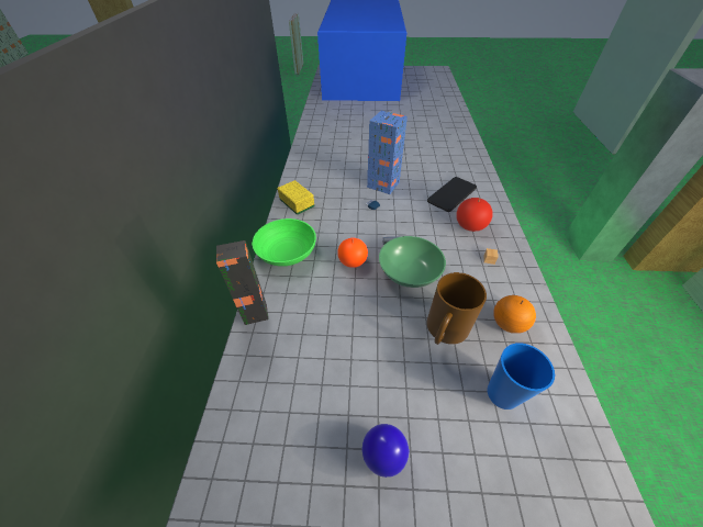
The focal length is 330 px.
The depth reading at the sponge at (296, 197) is 34 in.
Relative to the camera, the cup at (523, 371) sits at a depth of 21 in.
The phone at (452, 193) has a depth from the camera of 36 in.
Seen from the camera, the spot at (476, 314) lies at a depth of 22 in.
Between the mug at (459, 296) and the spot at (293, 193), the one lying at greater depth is the spot at (293, 193).
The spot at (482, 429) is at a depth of 21 in.
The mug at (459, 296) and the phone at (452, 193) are 16 in apart.
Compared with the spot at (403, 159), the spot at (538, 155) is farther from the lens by 47 in.
